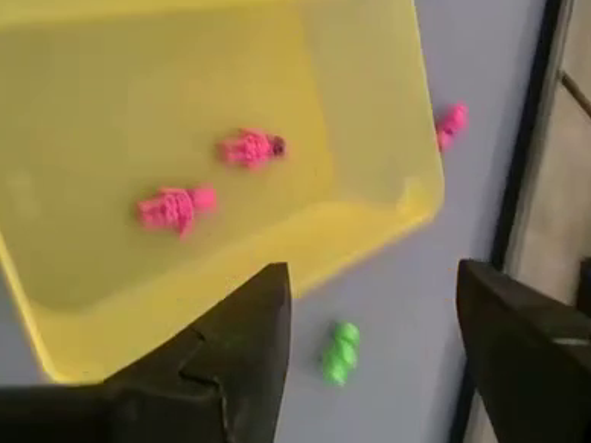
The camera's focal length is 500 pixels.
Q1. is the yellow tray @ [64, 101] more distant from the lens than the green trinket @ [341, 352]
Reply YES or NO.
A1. NO.

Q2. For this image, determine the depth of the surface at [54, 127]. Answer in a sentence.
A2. The depth at the surface at [54, 127] is 191 mm.

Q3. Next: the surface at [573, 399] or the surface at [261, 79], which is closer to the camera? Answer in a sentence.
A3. Of the surface at [573, 399] and the surface at [261, 79], the shallower in depth is the surface at [573, 399].

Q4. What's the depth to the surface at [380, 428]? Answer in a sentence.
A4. The distance from the camera to the surface at [380, 428] is 329 mm.

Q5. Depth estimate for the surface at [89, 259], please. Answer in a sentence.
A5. Looking through the camera, the surface at [89, 259] is about 203 mm away.

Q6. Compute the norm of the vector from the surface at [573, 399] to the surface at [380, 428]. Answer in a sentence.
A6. In the real scene, the surface at [573, 399] and the surface at [380, 428] are separated by 291 mm, point to point.

